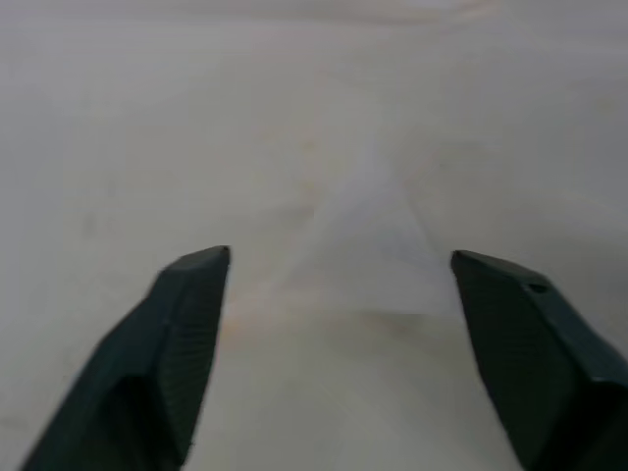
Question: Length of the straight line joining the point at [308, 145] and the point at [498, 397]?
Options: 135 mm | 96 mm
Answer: 135 mm

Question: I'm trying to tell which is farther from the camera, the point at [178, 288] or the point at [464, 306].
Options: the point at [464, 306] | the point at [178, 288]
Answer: the point at [464, 306]

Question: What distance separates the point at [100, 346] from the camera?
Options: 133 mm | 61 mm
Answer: 61 mm

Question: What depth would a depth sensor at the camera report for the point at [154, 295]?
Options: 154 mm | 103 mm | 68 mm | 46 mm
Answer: 68 mm

